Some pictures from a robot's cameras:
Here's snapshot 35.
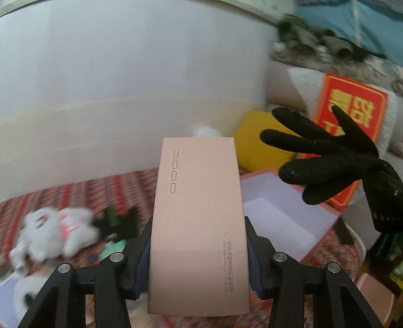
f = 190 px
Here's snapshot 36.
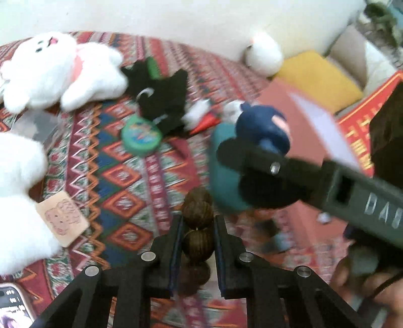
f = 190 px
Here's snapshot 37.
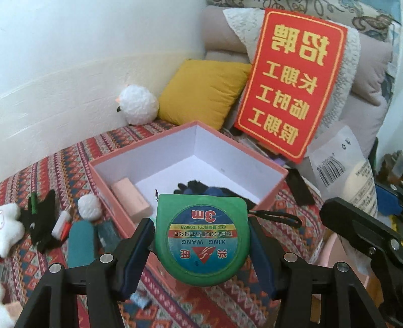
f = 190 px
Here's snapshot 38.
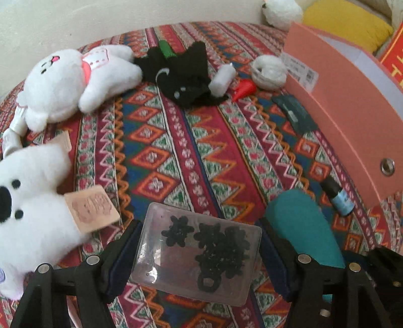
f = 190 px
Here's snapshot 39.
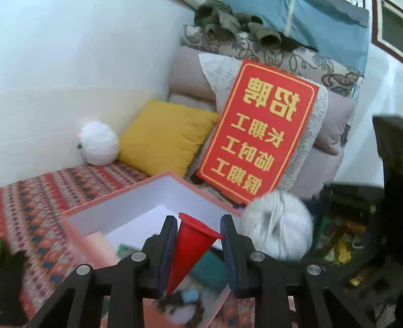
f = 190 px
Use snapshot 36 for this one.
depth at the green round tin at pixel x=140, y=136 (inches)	9.3
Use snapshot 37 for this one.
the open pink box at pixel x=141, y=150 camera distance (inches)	17.7
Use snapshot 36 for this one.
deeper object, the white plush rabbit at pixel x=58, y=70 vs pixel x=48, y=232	white plush rabbit at pixel x=58, y=70
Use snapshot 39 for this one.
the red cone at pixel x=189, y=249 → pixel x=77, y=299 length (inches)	2.4
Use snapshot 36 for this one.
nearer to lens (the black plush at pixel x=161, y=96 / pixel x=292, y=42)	black plush at pixel x=161, y=96
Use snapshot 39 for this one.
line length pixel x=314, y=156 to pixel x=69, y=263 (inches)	31.2
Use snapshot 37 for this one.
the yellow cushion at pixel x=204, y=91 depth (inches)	27.0
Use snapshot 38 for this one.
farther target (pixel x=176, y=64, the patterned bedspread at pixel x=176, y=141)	pixel x=176, y=64
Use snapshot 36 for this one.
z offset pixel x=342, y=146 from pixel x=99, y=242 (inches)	12.0
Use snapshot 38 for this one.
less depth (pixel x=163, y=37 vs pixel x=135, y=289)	pixel x=135, y=289
